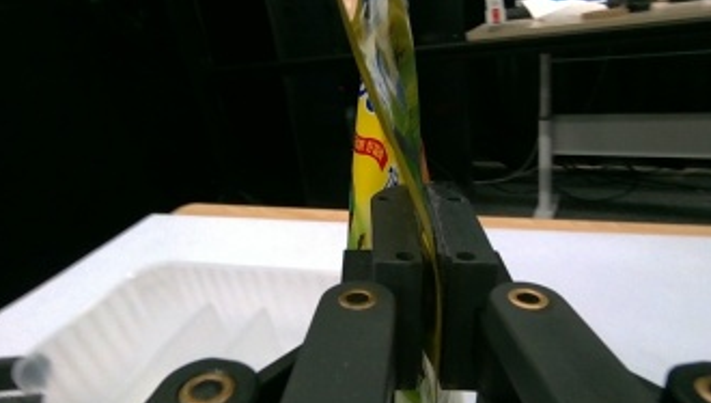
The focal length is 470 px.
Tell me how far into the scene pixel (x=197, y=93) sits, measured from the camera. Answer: Roughly 152 cm
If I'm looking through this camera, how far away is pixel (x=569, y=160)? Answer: Roughly 193 cm
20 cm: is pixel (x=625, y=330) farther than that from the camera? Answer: Yes
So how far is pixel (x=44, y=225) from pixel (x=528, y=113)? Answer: Roughly 171 cm
